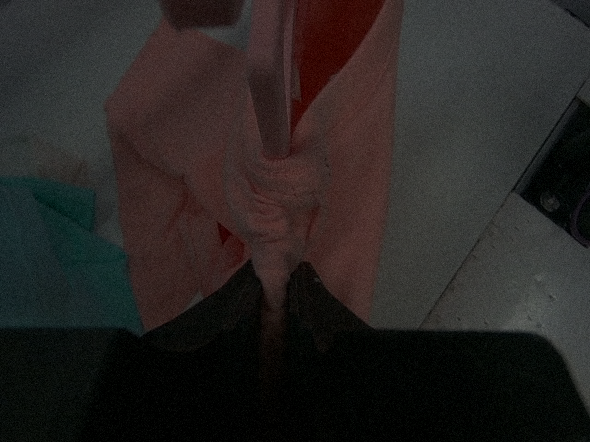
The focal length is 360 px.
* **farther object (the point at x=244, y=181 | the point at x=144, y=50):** the point at x=144, y=50
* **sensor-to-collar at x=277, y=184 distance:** 4.6 inches
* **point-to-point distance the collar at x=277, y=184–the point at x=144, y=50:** 19.0 inches
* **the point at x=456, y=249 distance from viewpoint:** 18.5 inches
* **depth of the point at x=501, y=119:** 20.7 inches
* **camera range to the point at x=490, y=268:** 18.4 inches
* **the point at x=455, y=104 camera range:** 20.7 inches
